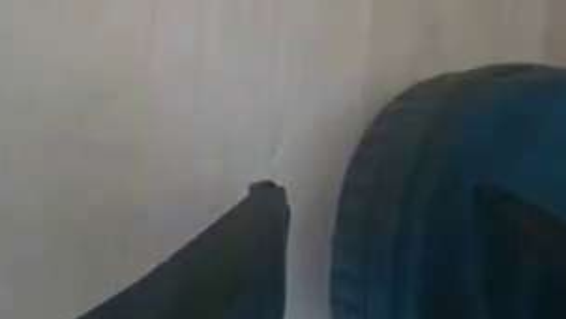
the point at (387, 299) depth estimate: 11.2 cm
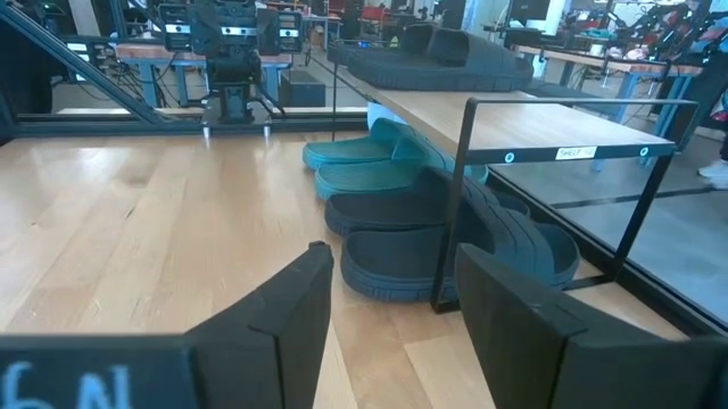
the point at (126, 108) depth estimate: 65.7 cm
